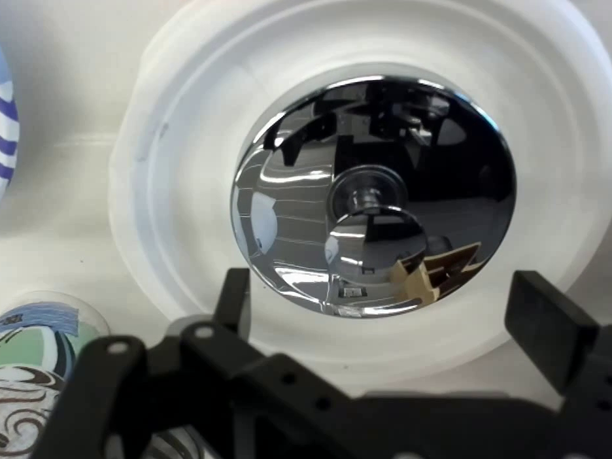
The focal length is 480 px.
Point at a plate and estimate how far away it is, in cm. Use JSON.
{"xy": [173, 163], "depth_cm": 21.2}
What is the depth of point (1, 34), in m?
0.191
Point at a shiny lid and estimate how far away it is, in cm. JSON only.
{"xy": [284, 242], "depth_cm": 20.9}
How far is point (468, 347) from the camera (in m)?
0.261
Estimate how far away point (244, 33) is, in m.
0.174
